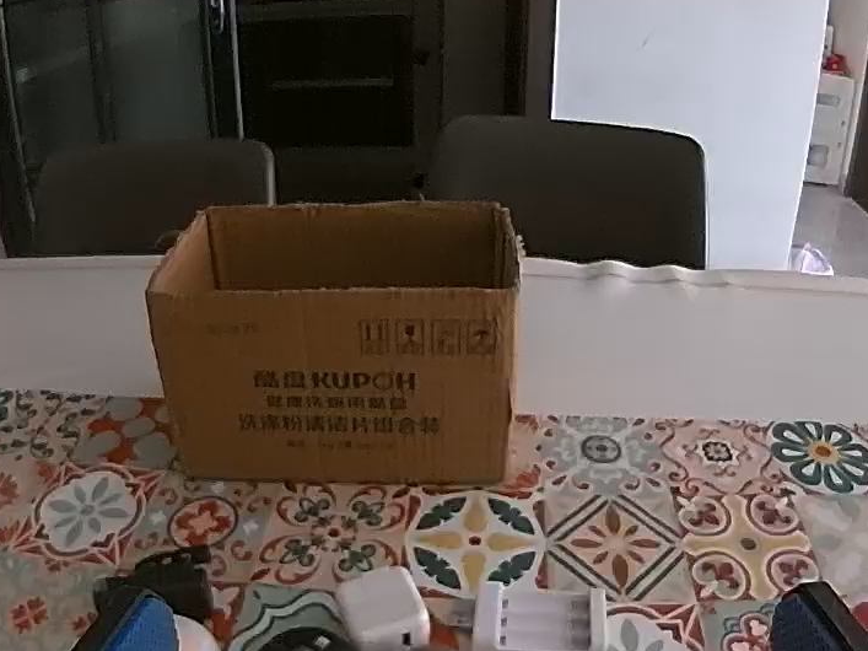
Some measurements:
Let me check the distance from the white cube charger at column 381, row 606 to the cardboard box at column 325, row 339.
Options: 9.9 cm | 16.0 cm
16.0 cm
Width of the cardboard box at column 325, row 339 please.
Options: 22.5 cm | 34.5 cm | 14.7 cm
22.5 cm
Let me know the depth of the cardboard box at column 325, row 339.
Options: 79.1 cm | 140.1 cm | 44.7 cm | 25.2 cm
44.7 cm
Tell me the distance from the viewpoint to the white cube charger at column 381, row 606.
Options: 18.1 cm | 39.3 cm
39.3 cm
